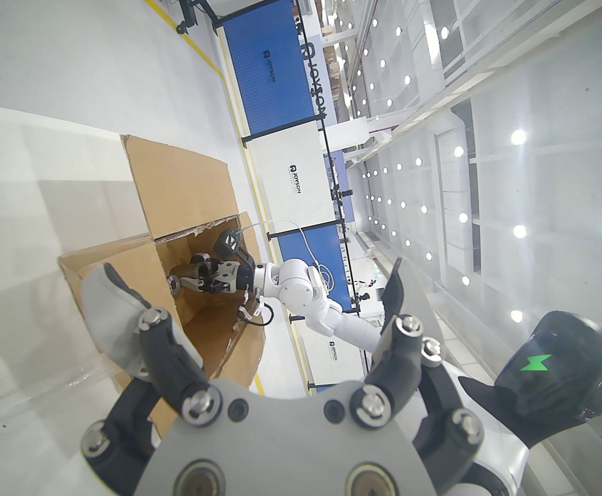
does the surface at x=456, y=78 sit closer to the lens than the surface at x=441, y=299 does
Reply YES or NO.
Answer: YES
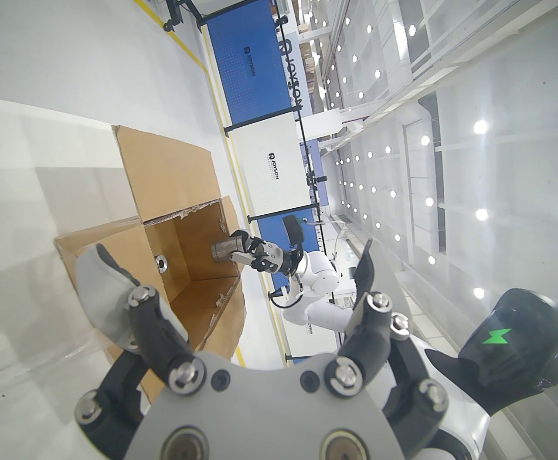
does the surface at x=260, y=21 sit closer to the lens than the surface at x=229, y=328 does
Reply YES or NO.
Answer: NO
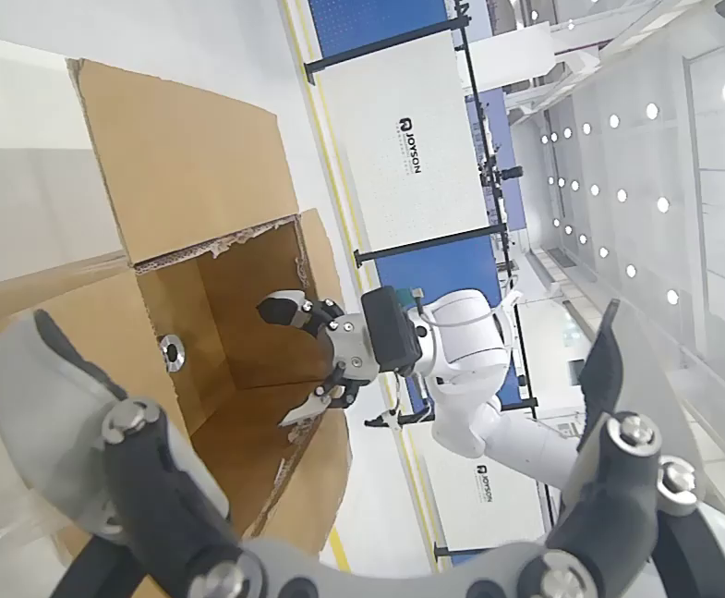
does the surface at x=696, y=312 sit closer to the lens than the surface at x=464, y=225 does
Reply YES or NO.
Answer: NO
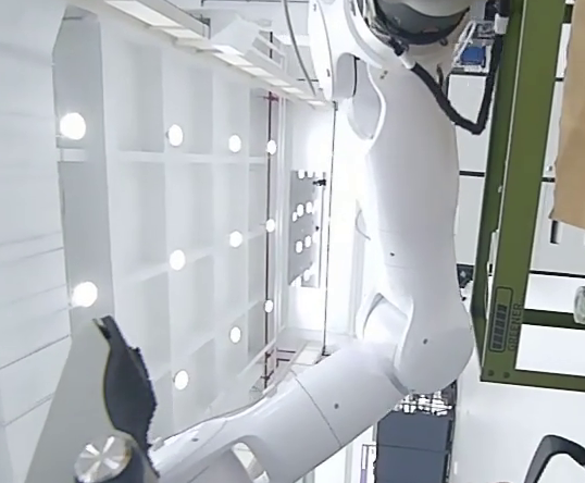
does the surface at x=412, y=72 sit closer to the lens than the surface at x=537, y=186 does
Reply YES or NO.
Answer: YES
